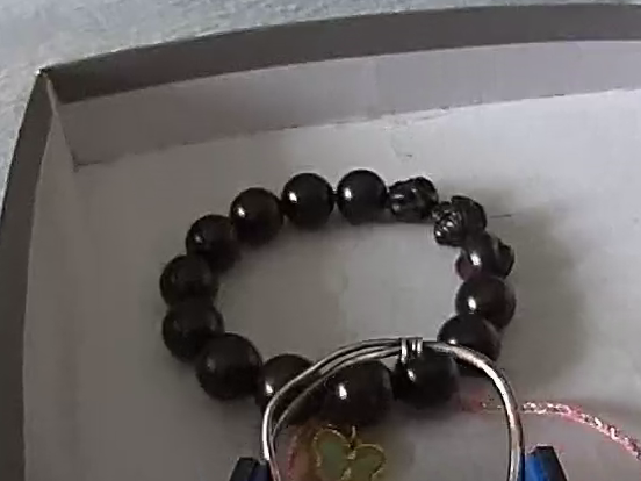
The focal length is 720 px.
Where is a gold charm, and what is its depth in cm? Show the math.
Location: (344, 462)
Edge pixels: (309, 445), (378, 476)
Apparent span = √((378 - 309)² + (476 - 445)²) = 76 px
Real span ≈ 1.6 cm
Depth = focal length · real span / apparent span = 720 · 1.6 / 76 = 15.2 cm
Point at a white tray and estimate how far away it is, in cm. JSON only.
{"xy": [616, 142], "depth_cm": 23.4}
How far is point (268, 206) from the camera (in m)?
0.18
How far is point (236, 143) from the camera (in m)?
0.21
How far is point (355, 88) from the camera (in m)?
0.22
